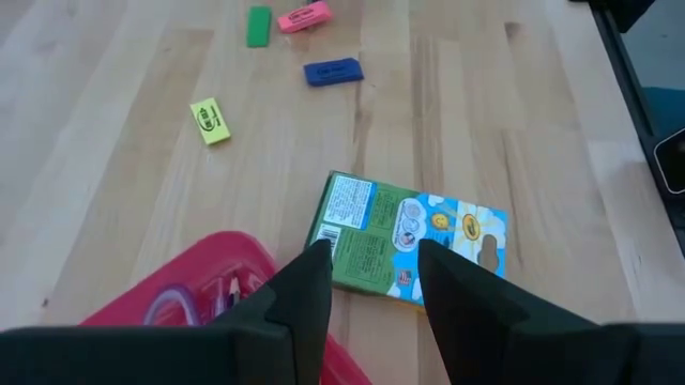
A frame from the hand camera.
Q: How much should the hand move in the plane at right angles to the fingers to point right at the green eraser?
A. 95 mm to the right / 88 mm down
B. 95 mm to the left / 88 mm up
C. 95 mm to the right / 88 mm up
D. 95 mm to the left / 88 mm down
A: B
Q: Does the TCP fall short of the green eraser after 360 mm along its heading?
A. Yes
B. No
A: B
